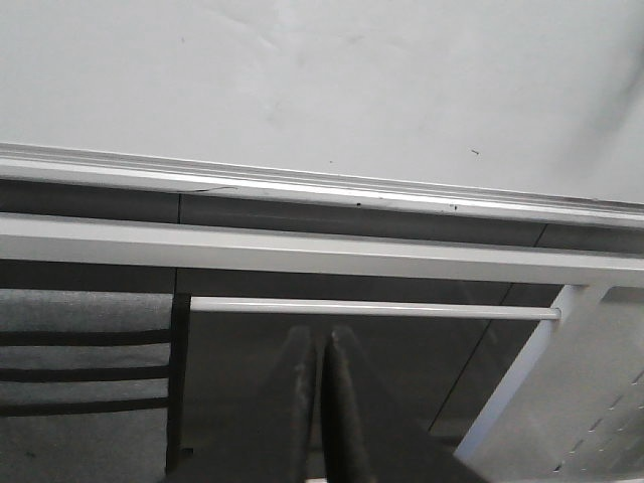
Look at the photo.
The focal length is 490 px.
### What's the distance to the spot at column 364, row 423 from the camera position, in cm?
7.4

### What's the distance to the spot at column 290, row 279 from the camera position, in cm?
33.8

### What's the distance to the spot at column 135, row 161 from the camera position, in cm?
26.2

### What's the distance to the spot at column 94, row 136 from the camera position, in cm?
25.1

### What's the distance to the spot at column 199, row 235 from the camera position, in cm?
30.0

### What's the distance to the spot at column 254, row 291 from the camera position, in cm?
34.3

